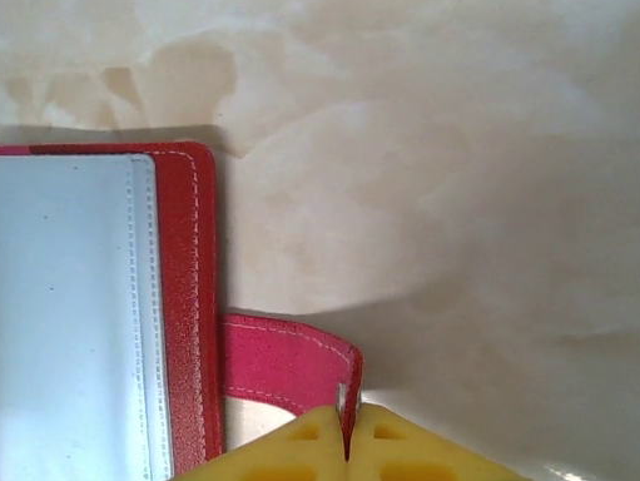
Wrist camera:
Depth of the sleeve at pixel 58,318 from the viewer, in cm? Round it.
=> Somewhere near 13 centimetres.
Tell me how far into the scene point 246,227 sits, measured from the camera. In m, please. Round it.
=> Its depth is about 0.12 metres.
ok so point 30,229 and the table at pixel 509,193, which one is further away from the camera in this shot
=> Point 30,229 sits farther back.
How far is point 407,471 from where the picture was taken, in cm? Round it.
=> That's 7 centimetres.
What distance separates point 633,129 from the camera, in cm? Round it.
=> Roughly 9 centimetres from the viewpoint.
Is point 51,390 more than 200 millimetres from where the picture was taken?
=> Nope.
